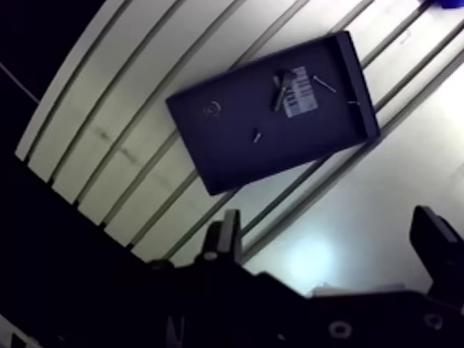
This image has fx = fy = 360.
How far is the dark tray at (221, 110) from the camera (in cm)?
39.8
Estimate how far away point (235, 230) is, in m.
0.147
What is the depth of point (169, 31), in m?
0.367
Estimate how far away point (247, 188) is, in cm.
44.3
